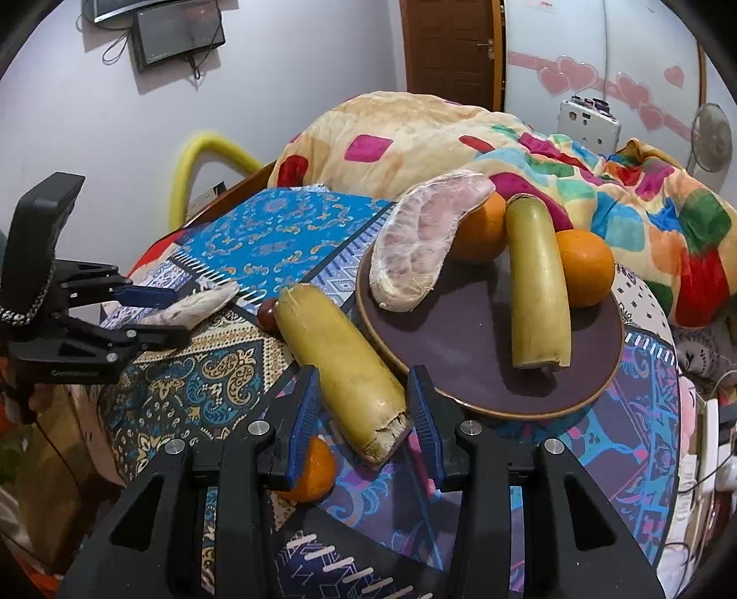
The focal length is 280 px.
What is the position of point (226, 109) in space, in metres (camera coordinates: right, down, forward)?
(-0.623, -0.917, 0.992)

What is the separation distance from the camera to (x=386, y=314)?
0.549ft

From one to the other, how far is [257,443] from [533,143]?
3.100 ft

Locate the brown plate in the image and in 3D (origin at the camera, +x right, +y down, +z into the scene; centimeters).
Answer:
(461, 369), at (5.4, 3.4, 14.4)

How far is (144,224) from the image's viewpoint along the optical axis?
89.6 centimetres

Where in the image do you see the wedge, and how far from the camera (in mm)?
[194,304], 187 mm

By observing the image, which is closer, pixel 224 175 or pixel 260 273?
pixel 260 273

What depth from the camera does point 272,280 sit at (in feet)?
0.751

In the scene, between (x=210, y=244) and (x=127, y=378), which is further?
(x=210, y=244)

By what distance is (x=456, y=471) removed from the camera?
0.064 meters

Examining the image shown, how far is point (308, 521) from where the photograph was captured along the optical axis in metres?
0.103

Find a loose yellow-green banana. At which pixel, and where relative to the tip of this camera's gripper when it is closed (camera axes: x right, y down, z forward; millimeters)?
(341, 364), offset (-10, -9, 0)

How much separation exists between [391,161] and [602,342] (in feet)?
1.513

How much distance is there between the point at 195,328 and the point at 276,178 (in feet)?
1.909

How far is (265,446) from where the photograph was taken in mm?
71

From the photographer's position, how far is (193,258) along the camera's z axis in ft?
0.884

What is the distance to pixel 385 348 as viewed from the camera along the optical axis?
0.464 feet

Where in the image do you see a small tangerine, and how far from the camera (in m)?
(313, 470), 0.102 m

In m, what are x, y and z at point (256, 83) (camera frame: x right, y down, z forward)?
(-0.523, -1.120, 1.039)

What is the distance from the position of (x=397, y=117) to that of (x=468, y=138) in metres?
0.189
